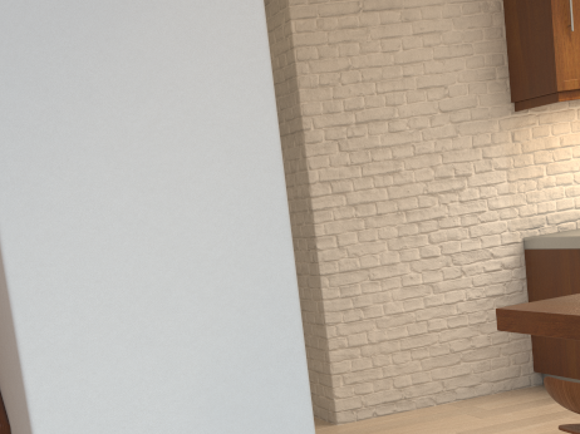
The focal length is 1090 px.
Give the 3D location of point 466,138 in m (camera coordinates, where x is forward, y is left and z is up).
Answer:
(6.75, -1.02, 0.43)

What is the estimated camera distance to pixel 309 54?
6408mm

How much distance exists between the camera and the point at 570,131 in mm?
7007

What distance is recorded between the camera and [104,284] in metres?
1.62

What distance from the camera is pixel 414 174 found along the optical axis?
261 inches

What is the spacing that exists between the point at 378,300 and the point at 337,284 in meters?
0.28

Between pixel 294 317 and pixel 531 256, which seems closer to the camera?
pixel 294 317

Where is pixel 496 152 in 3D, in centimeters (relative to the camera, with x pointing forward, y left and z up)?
(682, -121, 36)

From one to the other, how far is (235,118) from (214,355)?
1.17ft

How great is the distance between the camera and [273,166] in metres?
1.72

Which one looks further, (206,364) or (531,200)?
(531,200)

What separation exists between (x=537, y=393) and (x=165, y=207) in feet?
17.7

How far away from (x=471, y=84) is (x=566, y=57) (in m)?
0.55

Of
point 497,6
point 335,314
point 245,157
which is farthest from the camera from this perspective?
point 497,6

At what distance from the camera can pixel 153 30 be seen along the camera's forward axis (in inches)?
65.3

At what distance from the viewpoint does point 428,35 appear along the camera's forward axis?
21.9ft

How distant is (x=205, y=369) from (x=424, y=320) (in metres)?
5.06

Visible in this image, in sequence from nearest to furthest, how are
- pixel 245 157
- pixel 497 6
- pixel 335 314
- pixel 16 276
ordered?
pixel 16 276
pixel 245 157
pixel 335 314
pixel 497 6

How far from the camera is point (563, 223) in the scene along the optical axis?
22.9 ft

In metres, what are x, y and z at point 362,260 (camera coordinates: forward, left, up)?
(6.49, -0.42, -0.26)

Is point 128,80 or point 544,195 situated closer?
point 128,80

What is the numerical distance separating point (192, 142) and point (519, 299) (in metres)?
5.44

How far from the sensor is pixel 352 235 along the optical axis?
6473 mm
